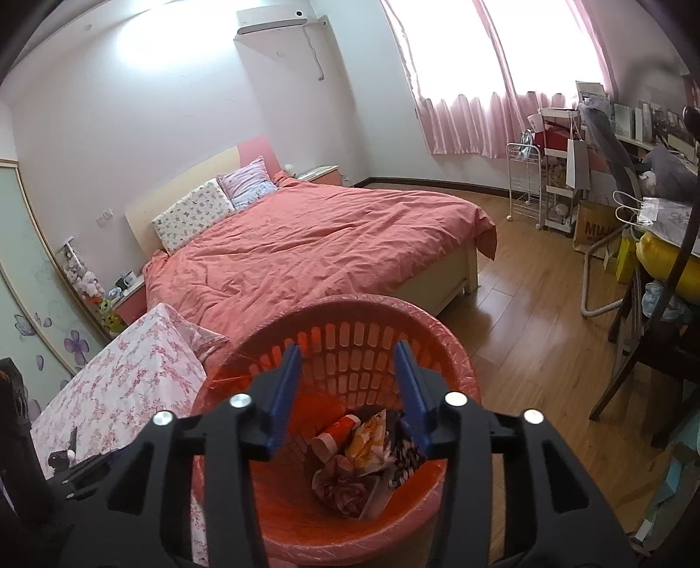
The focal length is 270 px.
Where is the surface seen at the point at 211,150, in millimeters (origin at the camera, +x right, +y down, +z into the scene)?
(-1246, -1233, 1998)

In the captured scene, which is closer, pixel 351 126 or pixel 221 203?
pixel 221 203

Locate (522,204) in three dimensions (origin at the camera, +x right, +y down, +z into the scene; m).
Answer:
(1.344, -0.631, 1.698)

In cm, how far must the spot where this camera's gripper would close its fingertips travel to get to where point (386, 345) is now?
19.3

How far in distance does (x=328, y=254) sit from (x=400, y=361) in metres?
0.827

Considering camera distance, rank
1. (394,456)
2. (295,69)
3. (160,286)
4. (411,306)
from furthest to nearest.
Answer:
1. (295,69)
2. (160,286)
3. (394,456)
4. (411,306)

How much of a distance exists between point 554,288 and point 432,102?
1.814m

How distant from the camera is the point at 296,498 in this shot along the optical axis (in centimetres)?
27.3

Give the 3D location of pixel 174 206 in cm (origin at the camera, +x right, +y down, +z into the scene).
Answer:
(-142.0, -65.7, 180.1)

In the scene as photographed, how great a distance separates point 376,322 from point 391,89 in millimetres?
2699

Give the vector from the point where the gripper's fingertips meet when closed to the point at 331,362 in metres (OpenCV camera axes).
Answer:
(-0.024, 0.068, 0.228)

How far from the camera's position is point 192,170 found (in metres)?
1.900

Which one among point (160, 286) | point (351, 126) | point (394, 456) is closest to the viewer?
point (394, 456)

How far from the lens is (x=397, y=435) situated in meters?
0.317

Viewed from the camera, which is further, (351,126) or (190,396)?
(351,126)

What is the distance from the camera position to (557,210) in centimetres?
134.0

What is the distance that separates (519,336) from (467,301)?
0.320 metres

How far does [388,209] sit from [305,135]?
197.2cm

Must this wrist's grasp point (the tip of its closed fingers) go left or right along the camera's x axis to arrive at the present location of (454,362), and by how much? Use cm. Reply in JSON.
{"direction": "right", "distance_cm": 8.4}

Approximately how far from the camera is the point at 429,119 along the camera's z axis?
1.999 metres

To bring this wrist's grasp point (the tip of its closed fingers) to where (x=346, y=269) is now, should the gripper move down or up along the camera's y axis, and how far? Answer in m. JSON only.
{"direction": "up", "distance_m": 0.086}

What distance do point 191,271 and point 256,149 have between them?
147.0 centimetres

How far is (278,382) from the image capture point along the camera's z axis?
0.090 m

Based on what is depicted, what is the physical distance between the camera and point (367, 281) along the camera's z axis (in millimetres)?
762

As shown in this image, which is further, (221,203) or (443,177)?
(443,177)

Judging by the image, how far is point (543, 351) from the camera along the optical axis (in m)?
0.841

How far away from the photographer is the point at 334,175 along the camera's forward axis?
7.893 ft
